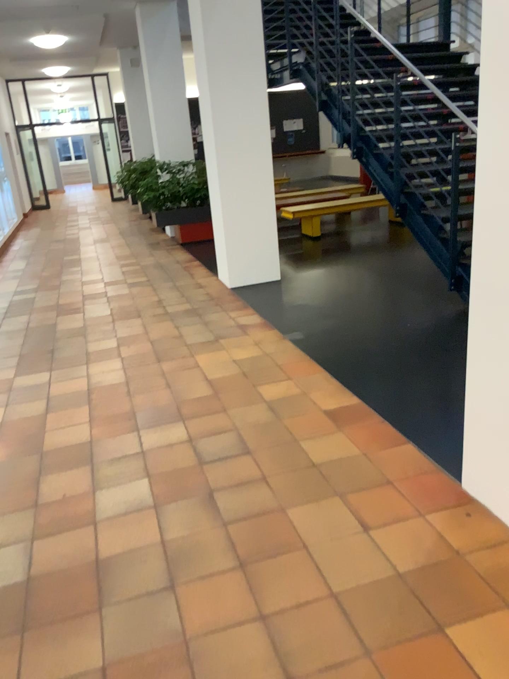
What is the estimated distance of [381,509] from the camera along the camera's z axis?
230 cm

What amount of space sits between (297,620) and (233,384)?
1.91 m

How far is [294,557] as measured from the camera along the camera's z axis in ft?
6.77

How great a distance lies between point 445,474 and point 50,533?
1716 mm

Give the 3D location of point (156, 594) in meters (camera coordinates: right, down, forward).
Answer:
(-0.34, 0.91, 1.95)

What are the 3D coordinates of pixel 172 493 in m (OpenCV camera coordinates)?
(-0.36, 0.72, 2.51)

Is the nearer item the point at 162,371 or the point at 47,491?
the point at 47,491

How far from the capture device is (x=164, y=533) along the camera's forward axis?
2258 millimetres

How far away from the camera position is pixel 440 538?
2.11 meters

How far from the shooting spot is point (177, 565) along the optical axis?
2076 mm

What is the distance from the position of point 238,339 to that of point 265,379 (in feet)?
2.71

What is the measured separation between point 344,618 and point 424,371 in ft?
6.56

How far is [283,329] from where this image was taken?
453 centimetres

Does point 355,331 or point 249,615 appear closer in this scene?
point 249,615

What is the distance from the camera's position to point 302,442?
9.27ft

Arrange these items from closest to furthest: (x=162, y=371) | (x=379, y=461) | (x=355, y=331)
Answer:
(x=379, y=461), (x=162, y=371), (x=355, y=331)

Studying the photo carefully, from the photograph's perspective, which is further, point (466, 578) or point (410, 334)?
point (410, 334)

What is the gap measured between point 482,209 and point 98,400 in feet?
8.43

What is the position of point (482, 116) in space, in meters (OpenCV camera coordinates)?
(0.76, -0.71, 1.85)

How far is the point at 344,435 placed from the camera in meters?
2.87

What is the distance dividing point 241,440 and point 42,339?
2.65m

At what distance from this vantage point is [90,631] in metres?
1.82

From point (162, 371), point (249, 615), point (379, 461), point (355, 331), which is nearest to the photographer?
point (249, 615)
